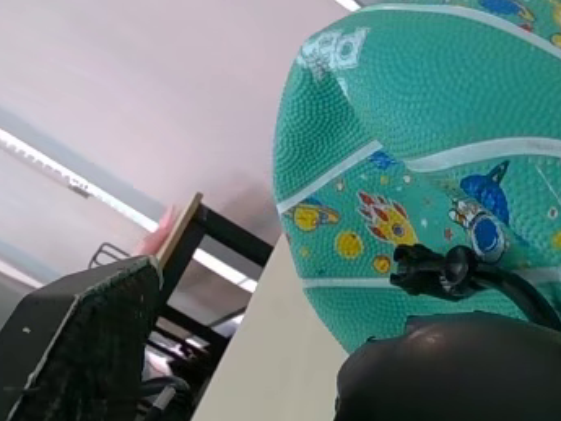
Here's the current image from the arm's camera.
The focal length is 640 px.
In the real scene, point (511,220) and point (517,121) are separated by 29 millimetres, point to point.
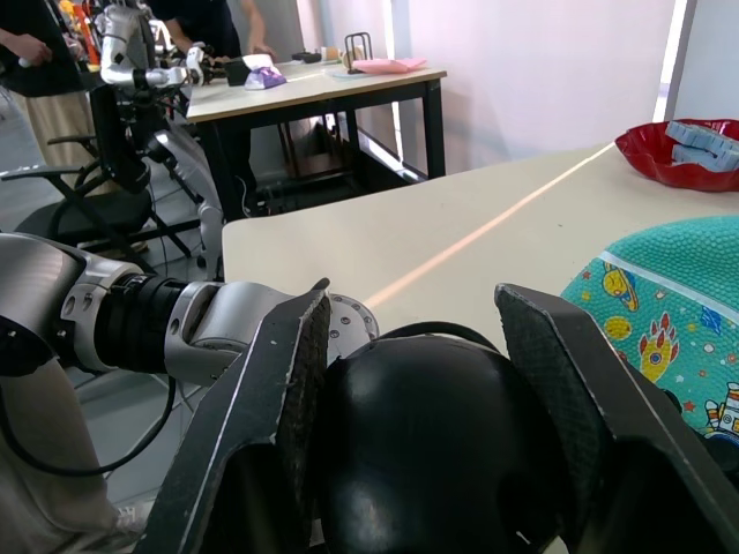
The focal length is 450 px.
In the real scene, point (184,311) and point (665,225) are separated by 269 millimetres, point to point.
